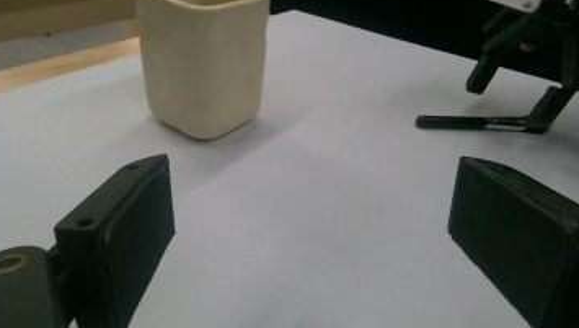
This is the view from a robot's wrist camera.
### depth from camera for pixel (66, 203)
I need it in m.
~0.223 m.

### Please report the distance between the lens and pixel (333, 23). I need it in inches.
~24.1 in.

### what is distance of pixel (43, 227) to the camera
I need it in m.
~0.205 m.

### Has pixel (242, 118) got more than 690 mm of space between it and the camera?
No.

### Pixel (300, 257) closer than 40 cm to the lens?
Yes.

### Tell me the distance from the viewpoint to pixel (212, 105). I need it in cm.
~27.1 cm.

